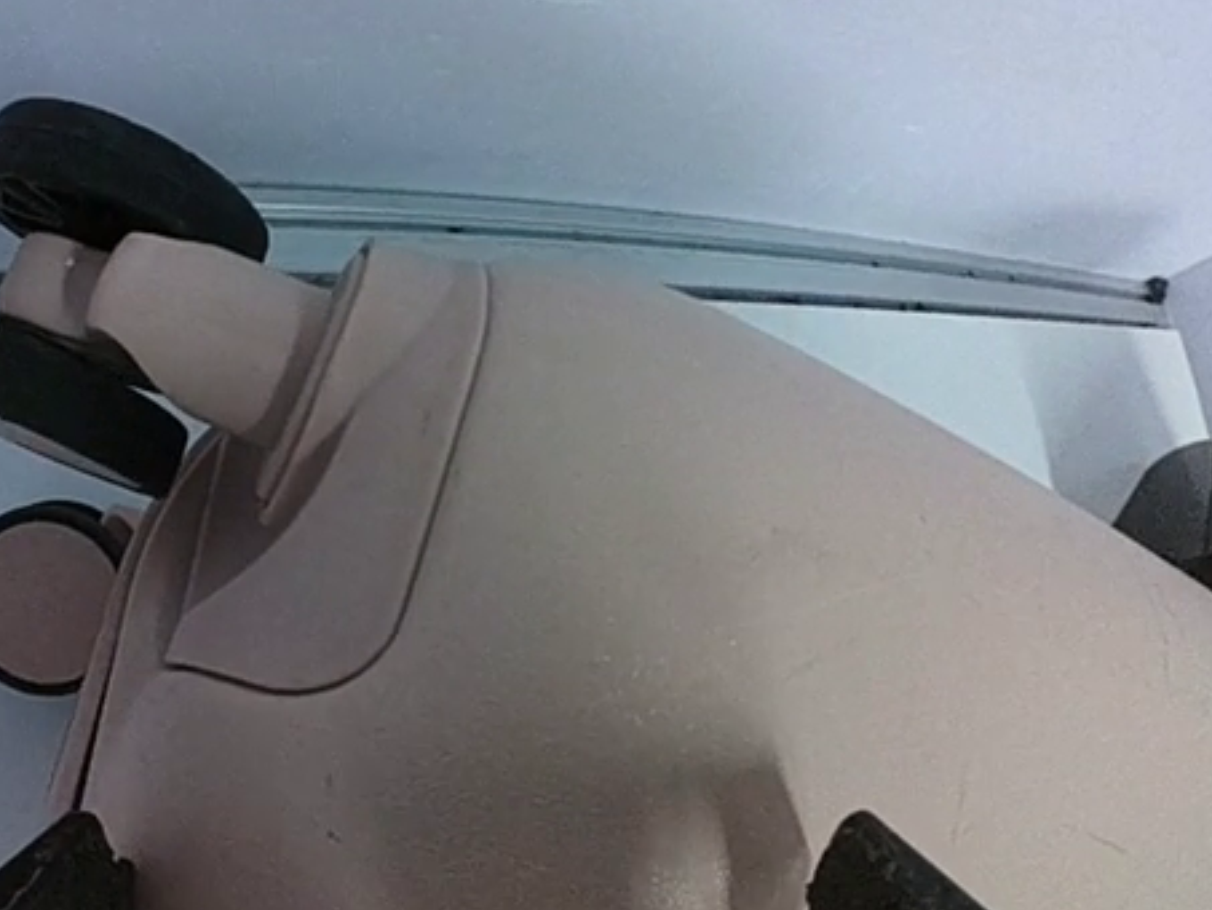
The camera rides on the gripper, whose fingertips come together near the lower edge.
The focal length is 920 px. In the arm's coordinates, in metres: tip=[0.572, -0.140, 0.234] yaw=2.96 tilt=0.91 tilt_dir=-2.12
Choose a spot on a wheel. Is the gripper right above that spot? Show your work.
Wheel: at (36, 394)
Going straight down, the gripper lands at: (472, 877)
Offset right in the image ≈ -0.055 m
Offset up in the image ≈ 0.059 m
Image right, in the arm's axes = (cos(yaw), sin(yaw)) = (cos(2.96), sin(2.96)) = (-0.984, 0.181)
Image up, in the arm's axes = (-sin(yaw), cos(yaw)) = (-0.181, -0.984)
Move = offset right · image right + offset up · image up = -0.055 · (-0.984, 0.181) + 0.059 · (-0.181, -0.984) = (0.043, -0.068) m
New position = tip + move = (0.572, -0.140) + (0.043, -0.068) = (0.615, -0.208) m
Length of the move = √(0.043² + (-0.068)²) = 0.080 m
Lined up (within 0.02 m)? 0.080 ≥ 0.02, so no
